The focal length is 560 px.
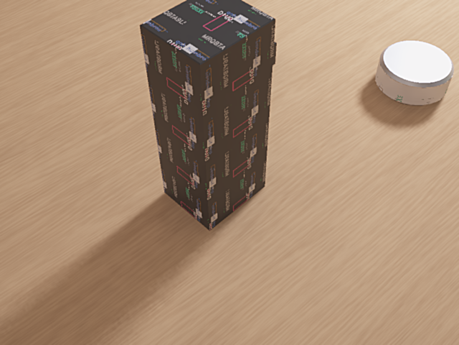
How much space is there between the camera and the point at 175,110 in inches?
17.96

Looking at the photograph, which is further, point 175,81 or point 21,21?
point 21,21

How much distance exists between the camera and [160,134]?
0.503 metres

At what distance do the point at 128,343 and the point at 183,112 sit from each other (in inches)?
7.75

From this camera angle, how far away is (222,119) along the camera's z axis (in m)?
0.451

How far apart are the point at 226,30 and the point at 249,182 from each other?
17.6 centimetres

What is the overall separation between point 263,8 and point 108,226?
16.01 inches

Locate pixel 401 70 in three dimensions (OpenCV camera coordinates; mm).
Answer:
(196, -116, 644)

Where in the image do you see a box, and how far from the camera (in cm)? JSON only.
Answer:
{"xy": [211, 102], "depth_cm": 42.6}

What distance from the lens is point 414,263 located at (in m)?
0.518

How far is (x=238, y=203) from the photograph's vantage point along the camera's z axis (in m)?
0.554

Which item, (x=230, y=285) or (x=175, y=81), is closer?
(x=175, y=81)

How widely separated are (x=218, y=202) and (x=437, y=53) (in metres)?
0.337

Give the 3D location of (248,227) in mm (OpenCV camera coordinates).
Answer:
(18, 53, 546)

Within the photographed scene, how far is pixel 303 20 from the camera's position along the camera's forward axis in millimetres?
770

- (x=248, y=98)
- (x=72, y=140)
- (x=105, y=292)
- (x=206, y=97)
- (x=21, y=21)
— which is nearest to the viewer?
(x=206, y=97)

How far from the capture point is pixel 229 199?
0.535 metres

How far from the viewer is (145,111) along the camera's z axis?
2.144 ft
